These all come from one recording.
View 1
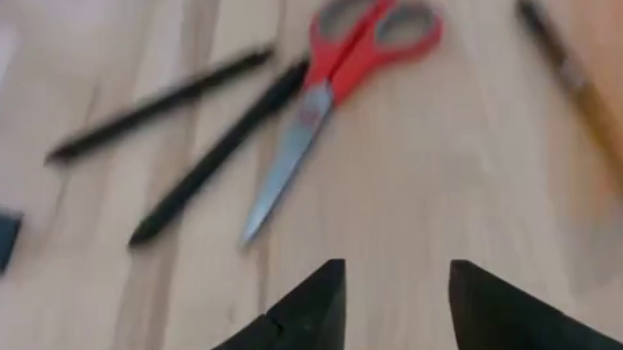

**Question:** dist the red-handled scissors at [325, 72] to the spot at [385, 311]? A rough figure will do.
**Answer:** 14 centimetres.

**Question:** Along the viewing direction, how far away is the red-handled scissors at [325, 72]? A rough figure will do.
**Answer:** 25 centimetres.

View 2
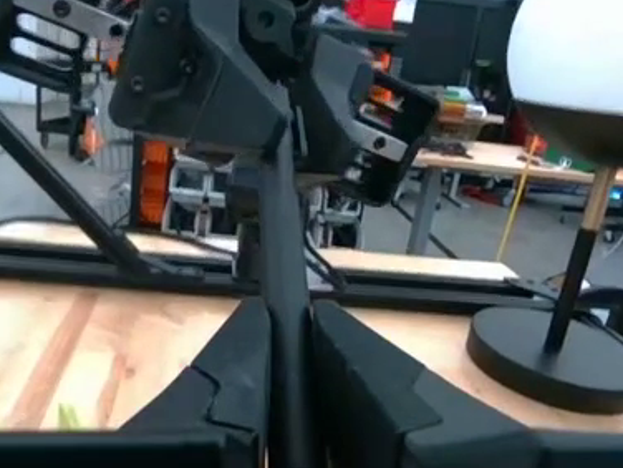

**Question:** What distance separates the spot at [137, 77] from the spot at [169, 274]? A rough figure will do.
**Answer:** 42 centimetres.

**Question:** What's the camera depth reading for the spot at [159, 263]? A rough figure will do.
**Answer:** 58 centimetres.

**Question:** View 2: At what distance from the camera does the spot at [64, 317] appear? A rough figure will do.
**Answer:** 49 centimetres.

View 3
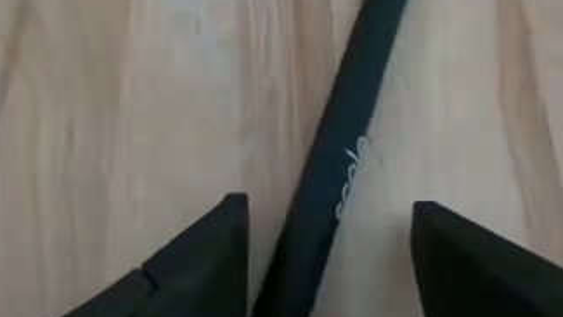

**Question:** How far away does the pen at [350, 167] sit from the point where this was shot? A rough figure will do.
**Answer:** 11 centimetres.

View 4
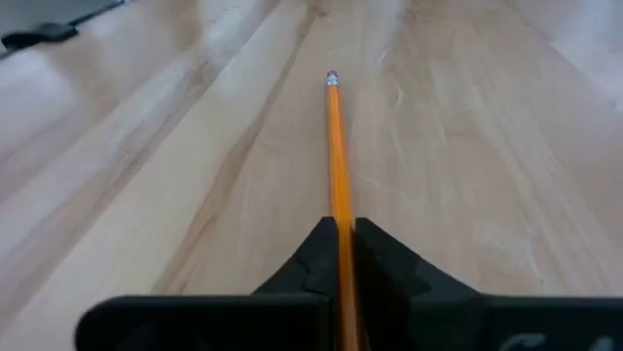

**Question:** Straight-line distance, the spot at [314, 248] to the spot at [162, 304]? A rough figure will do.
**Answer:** 5 centimetres.

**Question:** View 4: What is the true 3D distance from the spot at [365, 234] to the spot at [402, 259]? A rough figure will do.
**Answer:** 2 centimetres.

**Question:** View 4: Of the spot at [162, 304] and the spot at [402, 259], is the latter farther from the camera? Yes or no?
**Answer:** Yes.

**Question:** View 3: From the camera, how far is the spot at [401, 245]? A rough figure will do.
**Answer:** 11 centimetres.

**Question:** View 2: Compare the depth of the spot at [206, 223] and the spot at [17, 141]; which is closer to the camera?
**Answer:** The spot at [17, 141].

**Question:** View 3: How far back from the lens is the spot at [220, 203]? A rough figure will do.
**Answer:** 10 centimetres.

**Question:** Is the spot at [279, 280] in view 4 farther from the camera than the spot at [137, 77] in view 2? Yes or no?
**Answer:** No.

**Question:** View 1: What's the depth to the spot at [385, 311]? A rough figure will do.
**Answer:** 19 centimetres.

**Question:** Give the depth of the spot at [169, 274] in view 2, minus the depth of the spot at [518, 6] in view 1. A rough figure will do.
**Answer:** 31 centimetres.

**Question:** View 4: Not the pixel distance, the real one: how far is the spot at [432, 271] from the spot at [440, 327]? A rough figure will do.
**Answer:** 2 centimetres.

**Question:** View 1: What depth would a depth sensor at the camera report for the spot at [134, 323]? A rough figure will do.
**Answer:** 21 centimetres.

